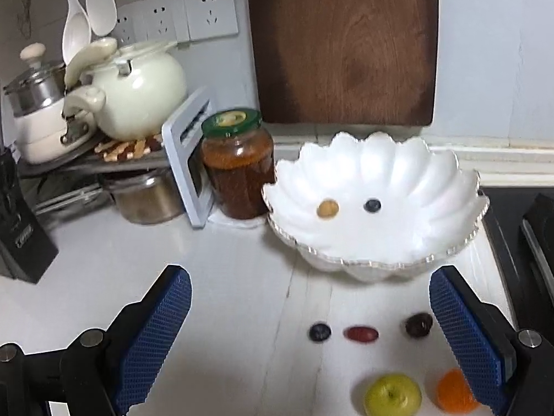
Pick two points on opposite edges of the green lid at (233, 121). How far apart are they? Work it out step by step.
Physical span ≈ 8.0 cm
Edges: (202, 130), (260, 115)
Apparent span = √((260 - 202)² + (130 - 115)²) = 60 px
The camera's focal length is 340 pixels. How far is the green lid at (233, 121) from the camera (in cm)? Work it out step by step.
Depth = focal length · physical span / apparent span = 340 · 8.0 / 60 = 45.3 cm
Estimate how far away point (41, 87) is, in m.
0.40
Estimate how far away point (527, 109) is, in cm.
48.1
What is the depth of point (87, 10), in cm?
39.4
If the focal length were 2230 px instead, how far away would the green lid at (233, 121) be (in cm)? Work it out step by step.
Depth = focal length · physical span / apparent span = 2230 · 8.0 / 60 = 297.3 cm
